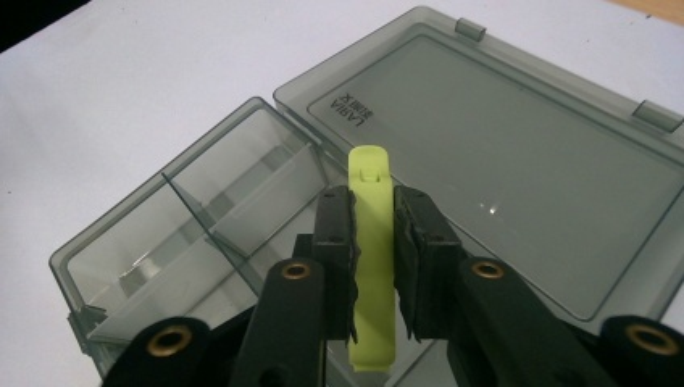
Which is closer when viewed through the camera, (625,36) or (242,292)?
(242,292)

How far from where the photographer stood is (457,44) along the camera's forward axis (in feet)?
0.762

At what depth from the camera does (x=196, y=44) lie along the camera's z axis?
288 millimetres

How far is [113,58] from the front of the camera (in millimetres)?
295

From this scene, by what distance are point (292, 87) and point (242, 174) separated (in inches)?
2.37

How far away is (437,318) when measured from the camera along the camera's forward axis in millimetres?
75

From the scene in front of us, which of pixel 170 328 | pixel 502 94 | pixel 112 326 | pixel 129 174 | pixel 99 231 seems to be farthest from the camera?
pixel 129 174

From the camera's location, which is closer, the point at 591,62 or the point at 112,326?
the point at 112,326

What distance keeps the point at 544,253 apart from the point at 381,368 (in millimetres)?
120

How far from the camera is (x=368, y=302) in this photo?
84mm

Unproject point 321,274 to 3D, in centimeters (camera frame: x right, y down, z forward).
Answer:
(-0.4, 1.5, 6.6)

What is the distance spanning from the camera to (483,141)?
19.7cm

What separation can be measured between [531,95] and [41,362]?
1.012 ft

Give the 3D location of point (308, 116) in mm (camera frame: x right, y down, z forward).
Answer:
(-19, -45, 206)

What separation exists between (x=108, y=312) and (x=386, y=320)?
17.7cm

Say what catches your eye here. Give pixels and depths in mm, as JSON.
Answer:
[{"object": "lime-green plastic clip", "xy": [371, 242], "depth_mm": 88}]

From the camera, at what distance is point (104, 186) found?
234 millimetres

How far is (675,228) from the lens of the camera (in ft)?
0.524
